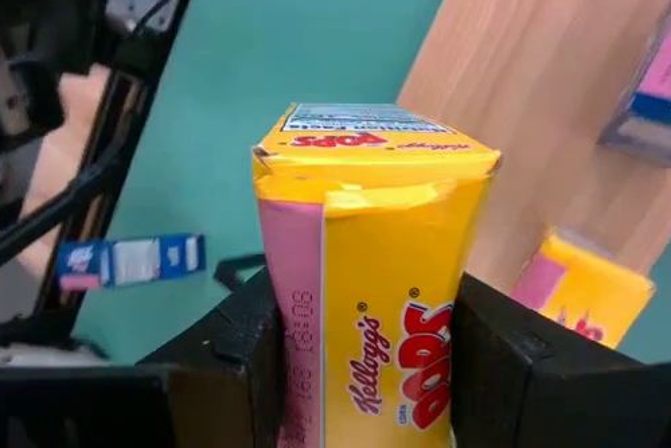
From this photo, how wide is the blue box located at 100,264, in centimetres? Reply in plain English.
The real-world width of the blue box located at 100,264 is close to 3.9 cm.
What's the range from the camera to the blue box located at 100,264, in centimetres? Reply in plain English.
The blue box located at 100,264 appears at a camera distance of 37.3 cm.
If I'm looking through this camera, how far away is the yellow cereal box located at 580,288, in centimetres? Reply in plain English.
The distance from the camera to the yellow cereal box located at 580,288 is 17.3 cm.
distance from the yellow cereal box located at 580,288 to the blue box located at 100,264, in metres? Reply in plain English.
Measured point to point, the yellow cereal box located at 580,288 and the blue box located at 100,264 are 0.356 m apart.
